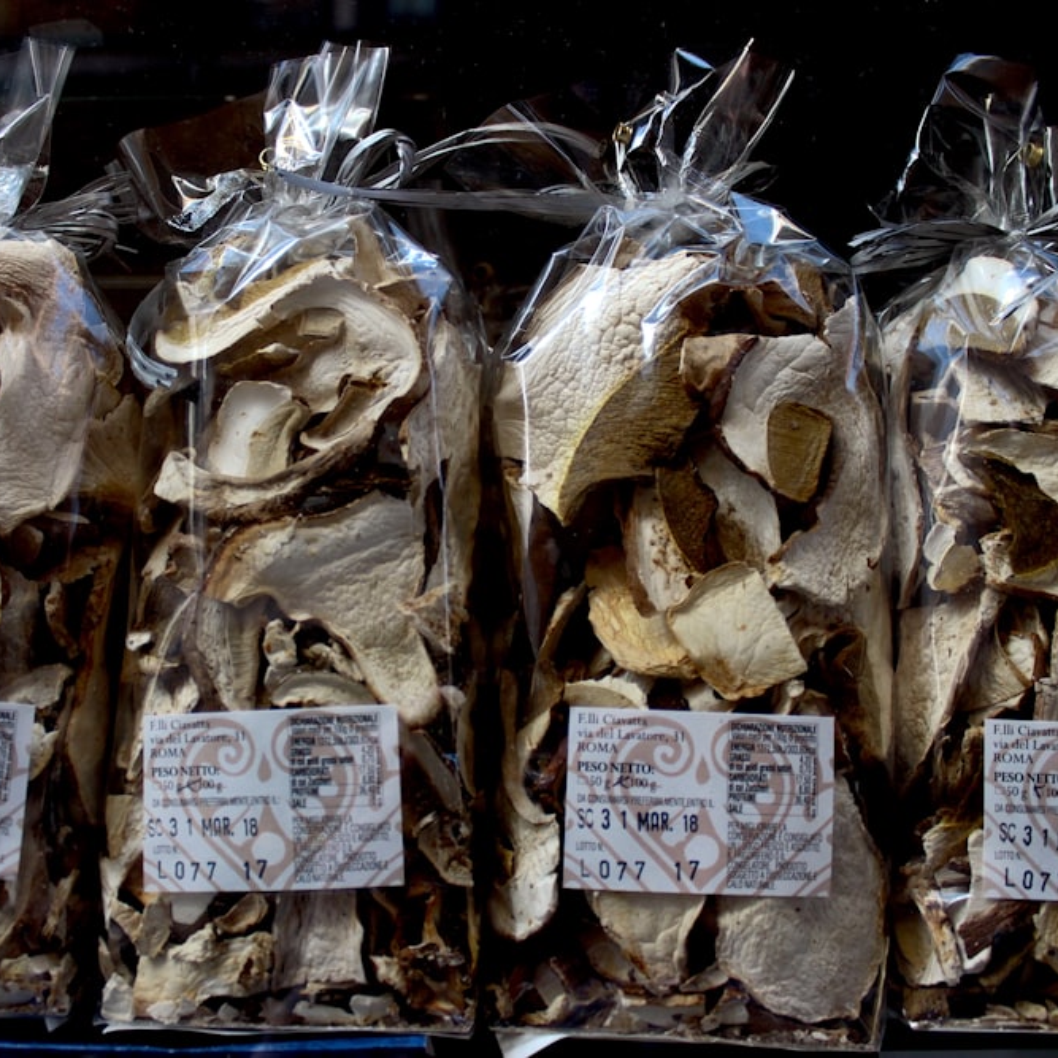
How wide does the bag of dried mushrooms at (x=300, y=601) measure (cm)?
I'd say 8.5 cm.

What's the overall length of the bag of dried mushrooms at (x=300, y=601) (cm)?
It comes to about 25.5 cm.

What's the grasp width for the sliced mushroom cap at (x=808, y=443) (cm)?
My estimate is 3.8 cm.

